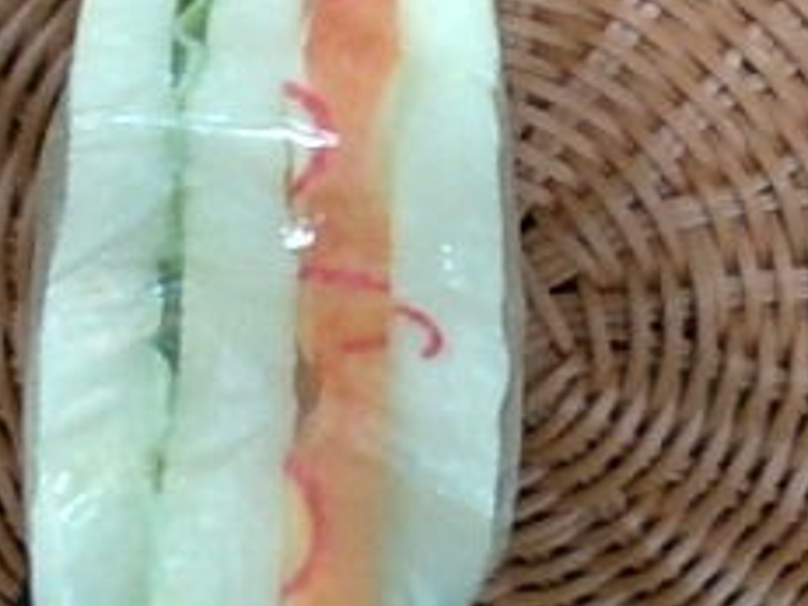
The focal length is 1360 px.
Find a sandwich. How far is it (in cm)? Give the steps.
Location: (267, 373)
Edges: (33, 371), (516, 374)
Size in the image = √((516 − 33)² + (374 − 371)²) = 483 px
Real size ≈ 4.7 cm
Depth = focal length × real size ÷ size in the image = 1360 × 4.7 ÷ 483 = 13.2 cm
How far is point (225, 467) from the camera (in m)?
0.127
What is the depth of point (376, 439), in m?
0.130
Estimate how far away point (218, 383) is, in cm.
13.0
